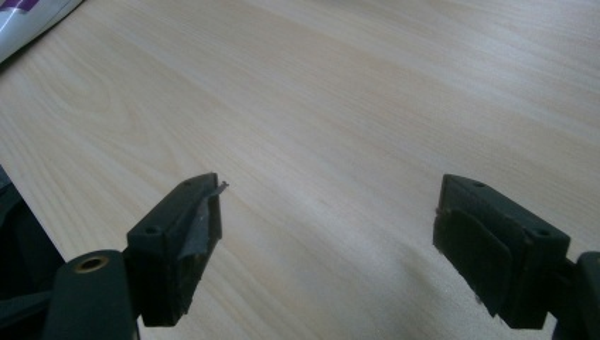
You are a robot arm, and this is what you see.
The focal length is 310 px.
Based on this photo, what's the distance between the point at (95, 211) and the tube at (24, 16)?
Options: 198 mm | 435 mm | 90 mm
198 mm
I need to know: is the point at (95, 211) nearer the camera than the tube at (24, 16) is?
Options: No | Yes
Yes
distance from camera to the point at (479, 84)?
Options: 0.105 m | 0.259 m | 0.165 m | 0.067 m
0.165 m
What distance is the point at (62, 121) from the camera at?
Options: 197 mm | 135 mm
197 mm
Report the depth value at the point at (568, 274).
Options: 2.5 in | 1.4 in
2.5 in
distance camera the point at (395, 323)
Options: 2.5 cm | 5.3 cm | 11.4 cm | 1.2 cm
11.4 cm
